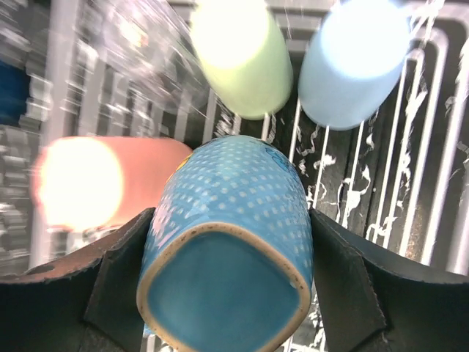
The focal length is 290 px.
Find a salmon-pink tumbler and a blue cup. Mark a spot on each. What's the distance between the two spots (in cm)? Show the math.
Salmon-pink tumbler: at (91, 182), depth ≈ 18.0 cm
Blue cup: at (225, 284), depth ≈ 9.2 cm
Difference in the image plane ≈ 9.3 cm
Depth difference = 18.0 - 9.2 = 8.8 cm
Total distance = √(difference in the image plane² + depth difference²) = √(9.3² + 8.8²) = 12.8 cm
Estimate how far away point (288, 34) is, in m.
0.30
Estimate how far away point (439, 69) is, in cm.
28.0
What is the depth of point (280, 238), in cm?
9.4
